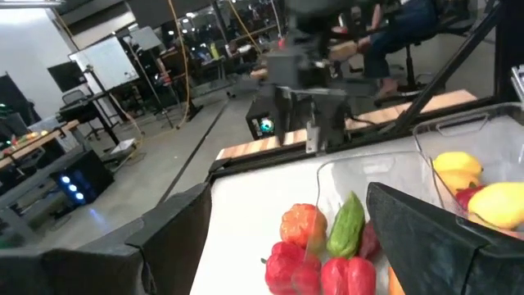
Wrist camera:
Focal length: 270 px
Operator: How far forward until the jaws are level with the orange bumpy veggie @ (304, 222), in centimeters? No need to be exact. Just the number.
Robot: 26
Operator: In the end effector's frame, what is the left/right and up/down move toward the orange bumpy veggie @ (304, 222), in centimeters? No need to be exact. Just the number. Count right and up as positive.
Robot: 5, -19
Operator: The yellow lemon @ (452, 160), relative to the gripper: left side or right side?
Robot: right
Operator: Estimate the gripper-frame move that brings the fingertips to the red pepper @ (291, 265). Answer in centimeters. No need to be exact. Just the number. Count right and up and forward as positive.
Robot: 3, -21, 18
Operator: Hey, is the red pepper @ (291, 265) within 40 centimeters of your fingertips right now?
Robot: Yes
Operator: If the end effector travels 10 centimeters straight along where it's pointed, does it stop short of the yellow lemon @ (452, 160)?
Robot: Yes
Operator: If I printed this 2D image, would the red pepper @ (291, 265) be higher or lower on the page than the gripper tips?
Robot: Lower
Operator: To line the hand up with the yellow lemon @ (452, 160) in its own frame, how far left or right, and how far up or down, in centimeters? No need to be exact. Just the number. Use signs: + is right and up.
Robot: 30, -11
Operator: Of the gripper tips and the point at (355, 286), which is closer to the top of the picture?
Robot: The gripper tips
